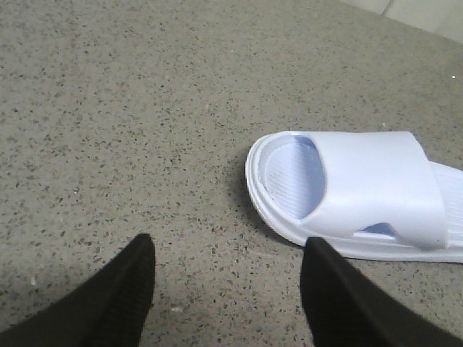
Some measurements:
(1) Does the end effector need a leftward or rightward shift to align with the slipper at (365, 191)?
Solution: Right
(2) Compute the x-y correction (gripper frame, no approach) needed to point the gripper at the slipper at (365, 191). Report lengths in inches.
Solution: Right: 3.5 inches, down: 1.1 inches
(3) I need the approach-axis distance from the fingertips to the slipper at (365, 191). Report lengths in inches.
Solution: 4.4 inches
